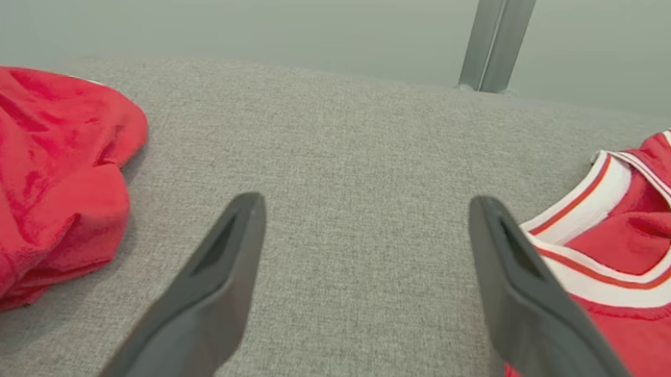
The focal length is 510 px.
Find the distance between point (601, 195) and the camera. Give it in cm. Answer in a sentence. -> Its depth is about 27.5 centimetres.
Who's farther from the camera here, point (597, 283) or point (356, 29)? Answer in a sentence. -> Point (356, 29) lies farther out.
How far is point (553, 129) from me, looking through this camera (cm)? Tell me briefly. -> Estimated at 37.3 centimetres.
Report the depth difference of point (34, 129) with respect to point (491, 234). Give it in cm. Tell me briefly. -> Just about 18.5 centimetres.
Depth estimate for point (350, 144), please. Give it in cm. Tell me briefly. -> 32.0 centimetres.
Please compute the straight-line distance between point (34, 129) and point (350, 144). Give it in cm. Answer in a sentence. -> I get 17.7 centimetres.
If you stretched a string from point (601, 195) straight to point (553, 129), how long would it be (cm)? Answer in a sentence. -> The distance is about 11.0 centimetres.
